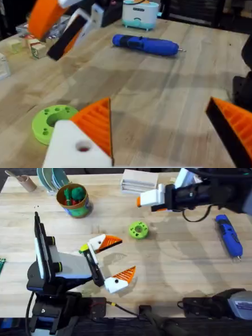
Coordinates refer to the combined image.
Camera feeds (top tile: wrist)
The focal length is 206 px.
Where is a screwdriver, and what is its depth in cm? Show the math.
Location: (146, 45)
Edges: (112, 40), (179, 50)
Size in the image = √((179 − 112)² + (50 − 40)²) = 68 px
Actual size ≈ 20.7 cm
Depth = focal length × actual size ÷ size in the image = 206 × 20.7 ÷ 68 = 62.7 cm
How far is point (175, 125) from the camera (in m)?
0.400
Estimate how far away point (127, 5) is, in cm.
76.4
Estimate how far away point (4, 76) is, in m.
0.501
